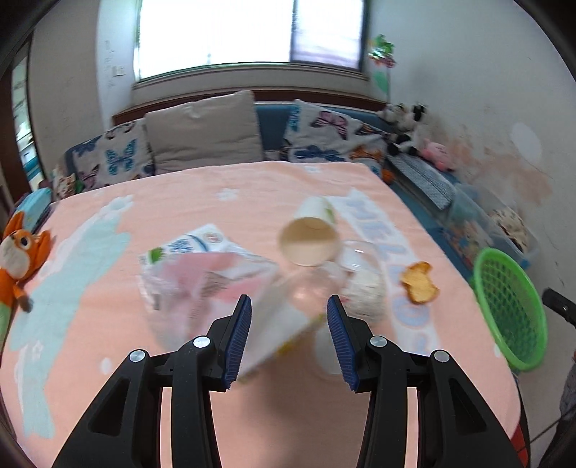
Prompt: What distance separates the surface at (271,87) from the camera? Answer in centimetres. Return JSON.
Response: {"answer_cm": 138.9}

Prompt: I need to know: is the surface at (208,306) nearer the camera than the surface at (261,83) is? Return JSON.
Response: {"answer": true}

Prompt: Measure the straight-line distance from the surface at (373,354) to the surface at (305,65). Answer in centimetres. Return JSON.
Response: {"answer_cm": 208.0}

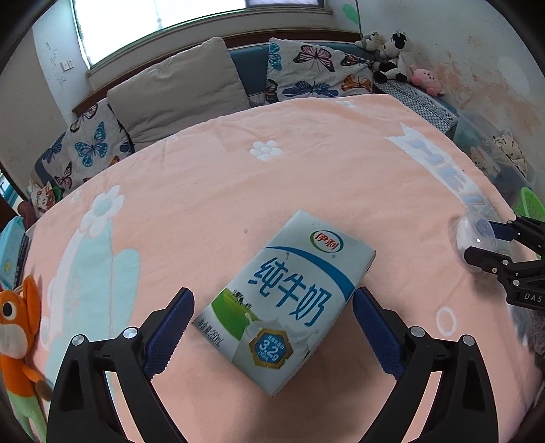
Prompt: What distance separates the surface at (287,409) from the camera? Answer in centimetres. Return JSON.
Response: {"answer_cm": 10.7}

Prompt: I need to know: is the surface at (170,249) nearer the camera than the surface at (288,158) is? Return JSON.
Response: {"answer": true}

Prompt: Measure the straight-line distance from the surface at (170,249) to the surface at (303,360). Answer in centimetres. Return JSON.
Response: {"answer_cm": 15.8}

